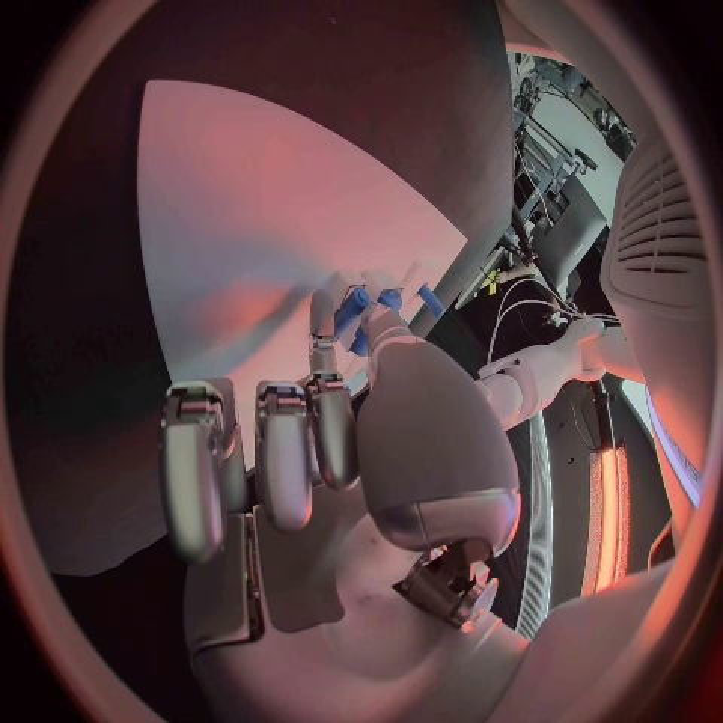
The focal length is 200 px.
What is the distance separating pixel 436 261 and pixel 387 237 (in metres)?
0.138

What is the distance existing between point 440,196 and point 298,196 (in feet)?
0.457

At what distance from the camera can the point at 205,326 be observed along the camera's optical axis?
8.5cm

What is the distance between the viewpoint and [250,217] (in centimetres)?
6.8

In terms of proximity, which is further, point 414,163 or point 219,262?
point 414,163

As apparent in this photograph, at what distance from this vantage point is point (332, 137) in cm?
6.5

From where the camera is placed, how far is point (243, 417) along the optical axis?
0.176 m

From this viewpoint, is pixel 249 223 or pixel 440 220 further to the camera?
pixel 440 220

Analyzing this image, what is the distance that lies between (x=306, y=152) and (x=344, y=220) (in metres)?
0.043

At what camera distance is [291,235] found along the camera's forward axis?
89 millimetres

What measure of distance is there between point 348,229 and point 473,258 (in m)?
0.457

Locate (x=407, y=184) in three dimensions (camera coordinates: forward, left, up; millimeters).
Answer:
(114, -35, 95)

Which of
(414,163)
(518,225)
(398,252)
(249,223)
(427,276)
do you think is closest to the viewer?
(249,223)

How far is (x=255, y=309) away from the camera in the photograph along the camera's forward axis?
0.342 ft

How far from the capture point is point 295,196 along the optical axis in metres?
0.076

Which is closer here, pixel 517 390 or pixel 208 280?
pixel 208 280

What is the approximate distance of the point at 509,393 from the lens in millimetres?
297

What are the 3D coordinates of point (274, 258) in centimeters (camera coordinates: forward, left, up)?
(9.1, 4.0, 4.1)

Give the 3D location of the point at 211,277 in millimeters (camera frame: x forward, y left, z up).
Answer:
(73, 63, 29)

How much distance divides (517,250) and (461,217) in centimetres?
65.2

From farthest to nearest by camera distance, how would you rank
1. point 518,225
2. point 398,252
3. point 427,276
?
point 518,225 > point 427,276 > point 398,252

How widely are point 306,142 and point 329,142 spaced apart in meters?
0.011

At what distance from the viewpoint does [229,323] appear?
3.80 inches
